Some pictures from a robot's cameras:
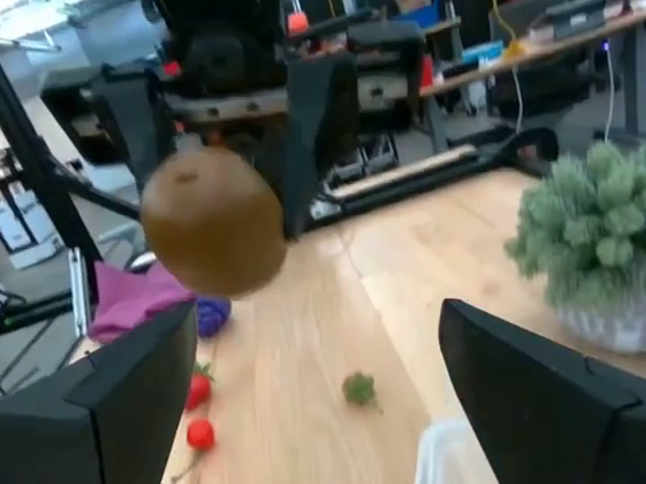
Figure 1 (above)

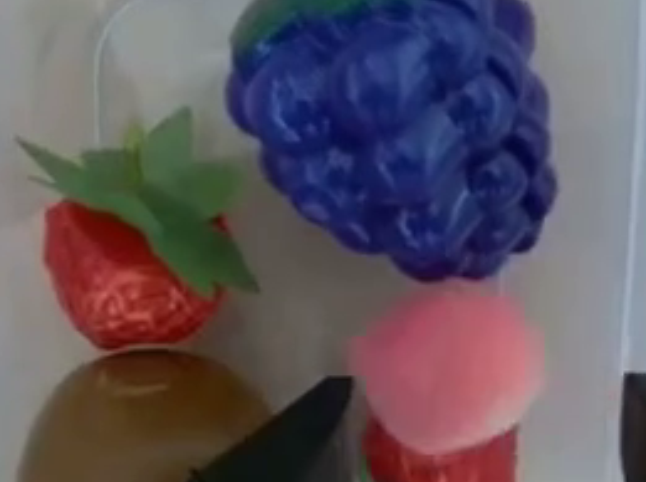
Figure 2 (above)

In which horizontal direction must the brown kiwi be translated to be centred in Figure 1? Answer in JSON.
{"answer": "right"}
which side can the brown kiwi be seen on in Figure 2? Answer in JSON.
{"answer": "left"}
